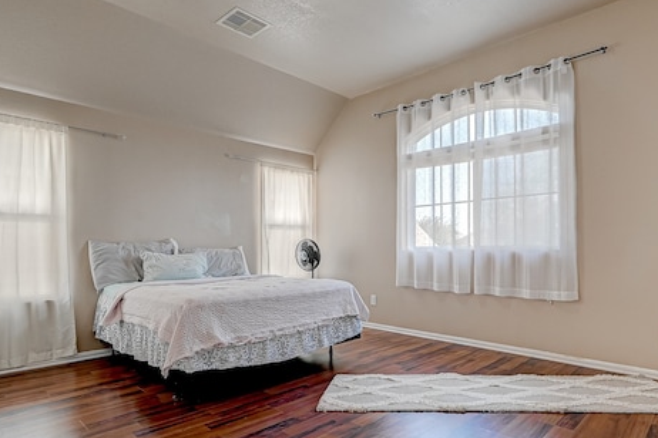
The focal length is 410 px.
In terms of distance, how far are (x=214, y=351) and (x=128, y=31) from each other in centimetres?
272

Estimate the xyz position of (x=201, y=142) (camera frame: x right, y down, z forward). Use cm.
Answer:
(-144, -89, 489)

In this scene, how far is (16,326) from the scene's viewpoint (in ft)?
12.0

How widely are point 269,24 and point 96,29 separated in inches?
53.6

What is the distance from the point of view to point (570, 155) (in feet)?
10.4

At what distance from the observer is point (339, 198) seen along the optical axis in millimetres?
5464

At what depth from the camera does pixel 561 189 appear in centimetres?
322

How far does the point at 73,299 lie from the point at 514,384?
12.5ft

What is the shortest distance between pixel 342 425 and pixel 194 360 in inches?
41.7

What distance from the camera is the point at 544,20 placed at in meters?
3.31

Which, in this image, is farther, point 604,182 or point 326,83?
point 326,83

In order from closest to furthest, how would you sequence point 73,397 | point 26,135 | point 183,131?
point 73,397, point 26,135, point 183,131

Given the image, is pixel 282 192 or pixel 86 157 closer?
pixel 86 157

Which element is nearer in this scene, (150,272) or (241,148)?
(150,272)

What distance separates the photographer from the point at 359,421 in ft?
7.80

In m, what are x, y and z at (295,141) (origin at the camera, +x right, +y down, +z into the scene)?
(-0.42, -1.05, 5.55)

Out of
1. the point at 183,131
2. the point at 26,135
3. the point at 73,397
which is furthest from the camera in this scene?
the point at 183,131

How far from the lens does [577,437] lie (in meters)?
2.01

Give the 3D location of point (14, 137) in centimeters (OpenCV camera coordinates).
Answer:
(-258, -69, 373)

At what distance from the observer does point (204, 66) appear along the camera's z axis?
163 inches

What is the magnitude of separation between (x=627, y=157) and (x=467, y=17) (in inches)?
68.5

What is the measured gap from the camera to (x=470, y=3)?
10.3ft

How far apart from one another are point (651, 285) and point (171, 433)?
11.0ft
